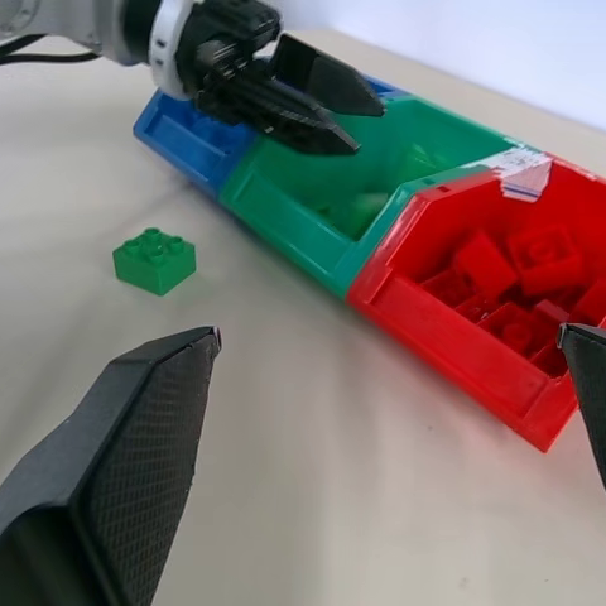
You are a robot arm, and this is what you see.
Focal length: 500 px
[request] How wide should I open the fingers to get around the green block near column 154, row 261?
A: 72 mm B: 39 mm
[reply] B
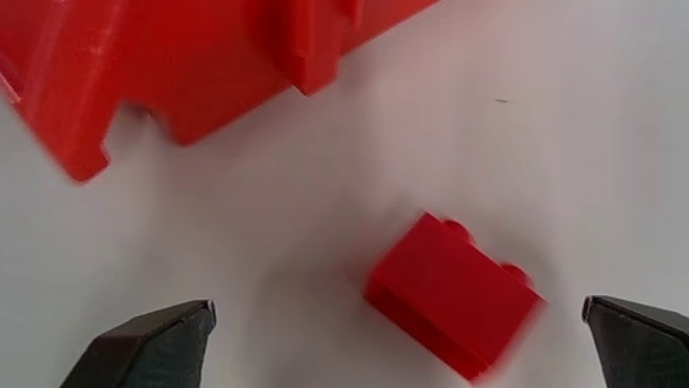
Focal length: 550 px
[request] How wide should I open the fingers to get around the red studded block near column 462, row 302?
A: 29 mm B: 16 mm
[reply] A
